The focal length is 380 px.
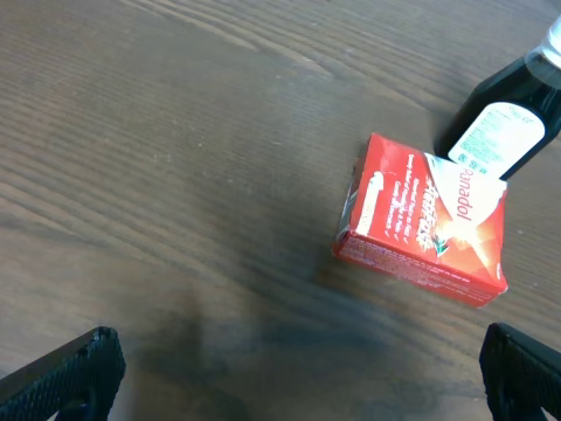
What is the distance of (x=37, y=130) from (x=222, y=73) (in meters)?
0.122

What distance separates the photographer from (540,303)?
21.7cm

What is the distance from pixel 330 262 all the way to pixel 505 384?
0.469 ft

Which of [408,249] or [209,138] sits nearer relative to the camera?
[408,249]

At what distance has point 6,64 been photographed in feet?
0.805

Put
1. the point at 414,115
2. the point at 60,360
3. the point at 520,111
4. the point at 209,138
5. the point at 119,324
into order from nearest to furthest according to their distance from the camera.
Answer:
the point at 60,360
the point at 119,324
the point at 520,111
the point at 209,138
the point at 414,115

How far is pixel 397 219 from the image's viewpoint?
7.59 inches

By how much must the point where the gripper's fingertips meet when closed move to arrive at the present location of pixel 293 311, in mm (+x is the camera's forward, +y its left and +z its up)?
(99, -5, -18)

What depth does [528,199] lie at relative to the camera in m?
0.256

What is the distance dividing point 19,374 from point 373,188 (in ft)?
0.547

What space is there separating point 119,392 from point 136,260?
61 millimetres

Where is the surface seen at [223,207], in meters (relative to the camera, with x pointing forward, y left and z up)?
(0.217, 0.032, 0.002)

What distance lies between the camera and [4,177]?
207 mm

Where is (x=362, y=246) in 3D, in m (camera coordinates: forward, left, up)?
(0.193, -0.042, -0.018)

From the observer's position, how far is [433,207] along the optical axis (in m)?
0.199

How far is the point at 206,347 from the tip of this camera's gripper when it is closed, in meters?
0.096

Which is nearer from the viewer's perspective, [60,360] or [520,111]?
[60,360]

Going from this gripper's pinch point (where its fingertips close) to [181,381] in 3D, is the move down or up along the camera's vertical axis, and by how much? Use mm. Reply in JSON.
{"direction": "down", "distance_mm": 43}

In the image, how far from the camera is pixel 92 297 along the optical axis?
183mm

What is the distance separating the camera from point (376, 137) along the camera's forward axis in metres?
0.220

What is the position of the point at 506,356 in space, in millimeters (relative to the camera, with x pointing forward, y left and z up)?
(76, -47, -30)

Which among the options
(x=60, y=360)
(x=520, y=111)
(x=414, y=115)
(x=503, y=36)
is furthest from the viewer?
(x=503, y=36)

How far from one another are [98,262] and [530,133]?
9.48 inches

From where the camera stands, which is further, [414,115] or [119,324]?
[414,115]

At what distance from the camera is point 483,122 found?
0.712 feet

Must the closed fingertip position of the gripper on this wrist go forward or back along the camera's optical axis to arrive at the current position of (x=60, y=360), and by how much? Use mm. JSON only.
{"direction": "back", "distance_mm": 17}

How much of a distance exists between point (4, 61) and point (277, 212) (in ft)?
0.661
